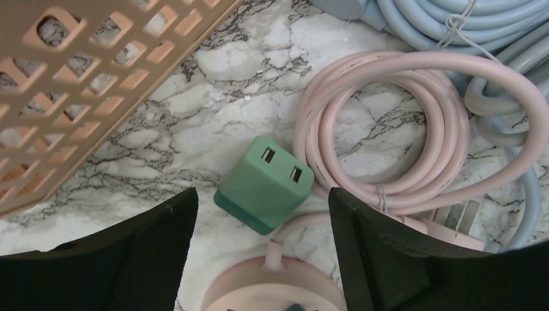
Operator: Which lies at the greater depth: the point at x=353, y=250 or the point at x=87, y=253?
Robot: The point at x=353, y=250.
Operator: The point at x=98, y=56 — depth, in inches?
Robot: 4.3 in.
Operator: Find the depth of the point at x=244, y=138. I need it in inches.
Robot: 7.0 in.
